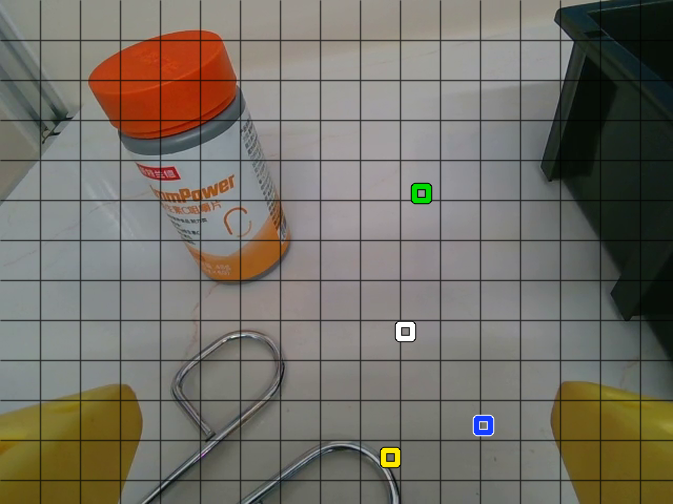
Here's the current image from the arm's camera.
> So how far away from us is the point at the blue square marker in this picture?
That's 0.152 m.
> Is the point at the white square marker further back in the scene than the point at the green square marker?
no
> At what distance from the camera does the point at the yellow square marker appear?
Looks like 0.149 m.
